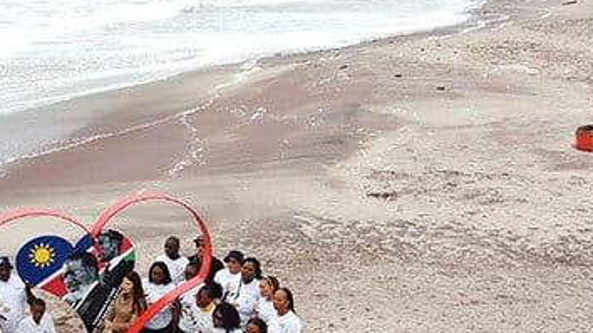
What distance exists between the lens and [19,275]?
8459 millimetres

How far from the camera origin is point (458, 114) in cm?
2135

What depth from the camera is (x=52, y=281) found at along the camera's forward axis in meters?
8.50

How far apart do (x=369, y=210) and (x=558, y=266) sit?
3.14 meters

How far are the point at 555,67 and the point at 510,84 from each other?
296cm

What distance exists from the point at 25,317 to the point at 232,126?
40.6ft

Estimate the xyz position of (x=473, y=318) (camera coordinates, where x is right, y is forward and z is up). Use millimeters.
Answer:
(1916, 11207, -1677)

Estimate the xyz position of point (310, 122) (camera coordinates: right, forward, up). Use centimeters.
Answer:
(26, 2051, 87)

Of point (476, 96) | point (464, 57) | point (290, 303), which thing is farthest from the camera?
point (464, 57)

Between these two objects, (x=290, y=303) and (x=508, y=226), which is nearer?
(x=290, y=303)

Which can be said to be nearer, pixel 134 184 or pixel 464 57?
pixel 134 184

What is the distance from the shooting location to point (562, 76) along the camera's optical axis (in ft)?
84.5

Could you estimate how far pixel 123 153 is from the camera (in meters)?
18.3

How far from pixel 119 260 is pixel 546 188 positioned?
9.17 metres

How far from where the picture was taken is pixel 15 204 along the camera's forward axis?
15.1 m

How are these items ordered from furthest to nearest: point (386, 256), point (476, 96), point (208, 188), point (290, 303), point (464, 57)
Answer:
1. point (464, 57)
2. point (476, 96)
3. point (208, 188)
4. point (386, 256)
5. point (290, 303)

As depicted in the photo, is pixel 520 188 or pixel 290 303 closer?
pixel 290 303

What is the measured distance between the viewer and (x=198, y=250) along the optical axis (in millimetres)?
9535

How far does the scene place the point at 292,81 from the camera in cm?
2497

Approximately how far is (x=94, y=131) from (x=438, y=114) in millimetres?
7088

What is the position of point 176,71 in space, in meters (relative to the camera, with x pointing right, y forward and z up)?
(-3.23, 26.90, 2.56)

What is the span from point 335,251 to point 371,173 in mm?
3829

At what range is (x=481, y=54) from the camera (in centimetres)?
2885
